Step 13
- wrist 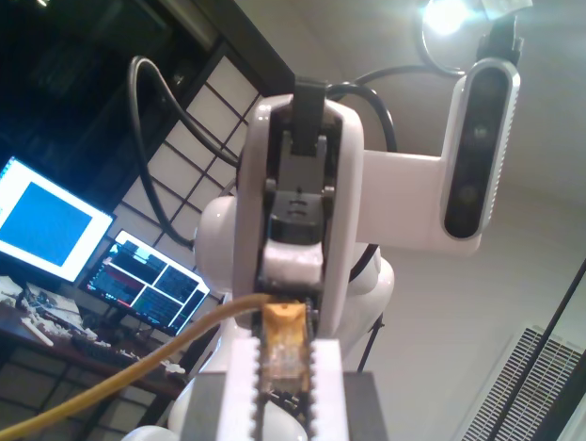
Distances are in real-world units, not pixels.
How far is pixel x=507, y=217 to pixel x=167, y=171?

About 1.75m.

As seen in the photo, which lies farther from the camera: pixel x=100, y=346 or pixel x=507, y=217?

Pixel x=507, y=217 is further away.

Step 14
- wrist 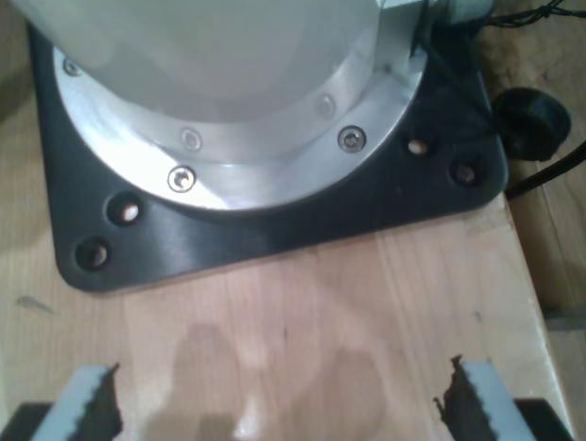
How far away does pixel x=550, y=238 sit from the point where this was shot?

0.83m.

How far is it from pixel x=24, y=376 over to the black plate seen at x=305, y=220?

Best guess: 0.10m.

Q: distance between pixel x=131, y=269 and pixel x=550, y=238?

Straight line: 0.77m.

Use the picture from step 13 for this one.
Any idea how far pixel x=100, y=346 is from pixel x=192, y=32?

The distance is about 1.31m.

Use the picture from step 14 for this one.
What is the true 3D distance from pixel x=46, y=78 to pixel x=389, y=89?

0.12m

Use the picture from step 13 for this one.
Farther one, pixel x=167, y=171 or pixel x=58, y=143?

Pixel x=167, y=171 sits farther back.

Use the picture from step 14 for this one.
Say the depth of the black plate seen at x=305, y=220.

I'd estimate 0.18m.

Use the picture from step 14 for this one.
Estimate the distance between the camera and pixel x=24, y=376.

0.19m.

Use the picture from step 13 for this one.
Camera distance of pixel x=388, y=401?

It's 2.88m away.

